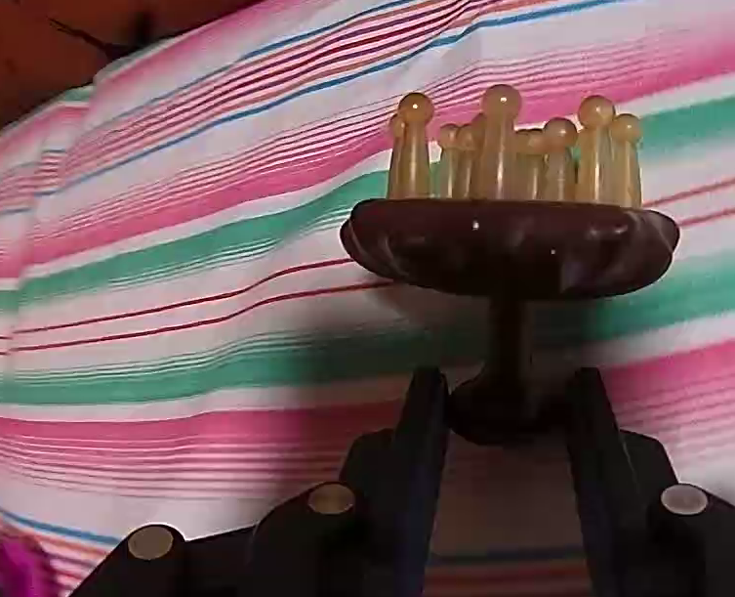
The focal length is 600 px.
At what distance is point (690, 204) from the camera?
0.412 ft

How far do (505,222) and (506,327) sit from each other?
0.100 ft

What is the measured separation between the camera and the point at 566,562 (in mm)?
114

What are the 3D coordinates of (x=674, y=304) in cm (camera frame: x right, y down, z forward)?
(6.8, 0.3, 12.1)

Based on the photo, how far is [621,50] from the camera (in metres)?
0.148

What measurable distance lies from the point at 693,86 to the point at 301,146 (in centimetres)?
12.2

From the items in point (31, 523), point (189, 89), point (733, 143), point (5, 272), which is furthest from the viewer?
point (5, 272)

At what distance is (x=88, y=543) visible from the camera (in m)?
0.178

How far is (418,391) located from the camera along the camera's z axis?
114 mm

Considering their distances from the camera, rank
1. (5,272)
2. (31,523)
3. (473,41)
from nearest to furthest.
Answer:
(473,41)
(31,523)
(5,272)

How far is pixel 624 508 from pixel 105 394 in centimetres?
17.6

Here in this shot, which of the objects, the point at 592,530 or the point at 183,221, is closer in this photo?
the point at 592,530

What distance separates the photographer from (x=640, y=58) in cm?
14.4

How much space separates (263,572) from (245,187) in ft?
0.478

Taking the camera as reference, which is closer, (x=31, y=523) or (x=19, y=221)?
(x=31, y=523)

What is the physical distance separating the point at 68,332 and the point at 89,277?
2.4 centimetres

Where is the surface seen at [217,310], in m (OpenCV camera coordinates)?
(-0.047, 0.004, 0.184)

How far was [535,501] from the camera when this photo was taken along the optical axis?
0.399 feet

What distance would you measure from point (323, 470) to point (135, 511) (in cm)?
7.2

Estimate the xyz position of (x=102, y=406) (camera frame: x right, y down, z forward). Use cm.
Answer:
(-9.5, 4.0, 19.6)

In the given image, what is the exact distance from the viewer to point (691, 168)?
128 mm

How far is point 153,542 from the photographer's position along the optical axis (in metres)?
0.080

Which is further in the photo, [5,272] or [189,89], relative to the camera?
[5,272]
